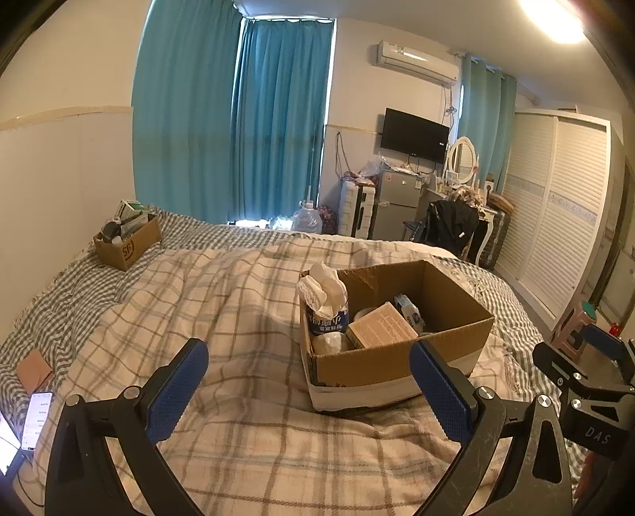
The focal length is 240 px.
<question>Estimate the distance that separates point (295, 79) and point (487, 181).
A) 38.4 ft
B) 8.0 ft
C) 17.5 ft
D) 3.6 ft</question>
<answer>B)</answer>
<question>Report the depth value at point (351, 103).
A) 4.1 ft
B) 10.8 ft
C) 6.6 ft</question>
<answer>C)</answer>
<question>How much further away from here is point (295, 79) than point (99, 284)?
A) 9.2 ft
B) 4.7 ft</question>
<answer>B)</answer>
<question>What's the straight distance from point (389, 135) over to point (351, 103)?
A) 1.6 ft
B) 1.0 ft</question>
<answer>A)</answer>
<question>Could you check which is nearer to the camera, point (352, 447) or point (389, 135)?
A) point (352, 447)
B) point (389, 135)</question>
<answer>A)</answer>
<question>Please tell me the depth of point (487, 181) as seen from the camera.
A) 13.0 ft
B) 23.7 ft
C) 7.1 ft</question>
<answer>C)</answer>
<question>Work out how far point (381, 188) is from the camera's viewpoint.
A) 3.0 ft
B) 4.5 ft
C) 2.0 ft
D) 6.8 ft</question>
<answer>D)</answer>
